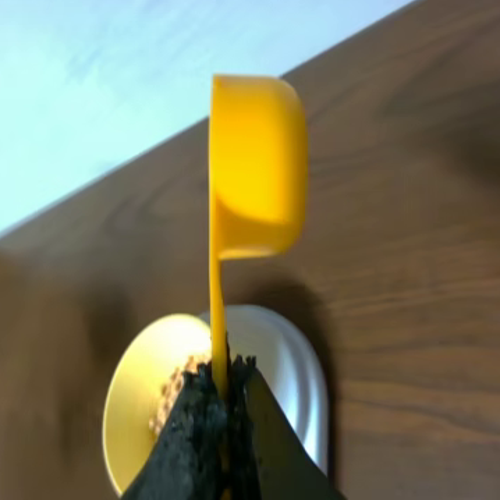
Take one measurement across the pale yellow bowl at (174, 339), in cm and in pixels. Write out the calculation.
Physical size ≈ 11.4 cm
Edges: (104, 459), (187, 315)
Size in pixels = sqrt((187 - 104)^2 + (459 - 315)^2) = 166 px
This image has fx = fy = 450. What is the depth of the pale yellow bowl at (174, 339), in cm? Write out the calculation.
Distance = focal length * physical size / size in pixels = 450 * 11.4 / 166 = 30.9 cm
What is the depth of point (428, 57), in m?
0.355
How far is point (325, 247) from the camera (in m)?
0.352
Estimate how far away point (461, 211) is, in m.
0.289
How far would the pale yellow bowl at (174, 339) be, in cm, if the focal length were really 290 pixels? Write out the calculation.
Distance = focal length * physical size / size in pixels = 290 * 11.4 / 166 = 19.9 cm
